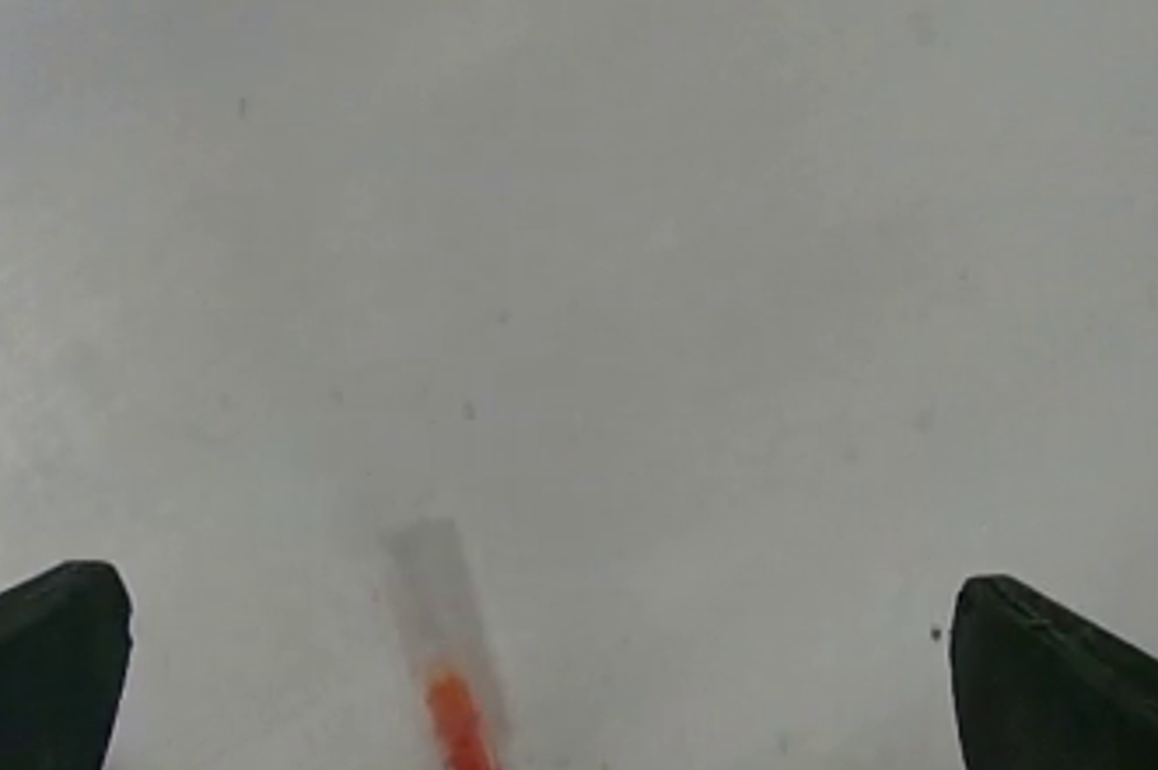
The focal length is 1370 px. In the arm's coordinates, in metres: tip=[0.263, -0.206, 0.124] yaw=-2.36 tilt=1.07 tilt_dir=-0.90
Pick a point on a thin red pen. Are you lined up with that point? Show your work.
Thin red pen: at (435, 603)
Spot straight below the gripper: (439, 630)
Gap right in the image ≈ -0.001 m
Gap up in the image ≈ 0.005 m
Image right, in the arm's axes = (cos(yaw), sin(yaw)) = (cos(-2.36), sin(-2.36)) = (-0.710, -0.704)
Image up, in the arm's axes = (-sin(yaw), cos(yaw)) = (0.704, -0.710)
Move = gap right × image right + gap up × image up = -0.001 × (-0.710, -0.704) + 0.005 × (0.704, -0.710) = (0.004, -0.003) m
Target = tip + move = (0.263, -0.206) + (0.004, -0.003) = (0.267, -0.209) m
Distance to move = √(0.004² + (-0.003)²) = 0.005 m
Lined up (within 0.02 m)? 0.005 < 0.02, so yes
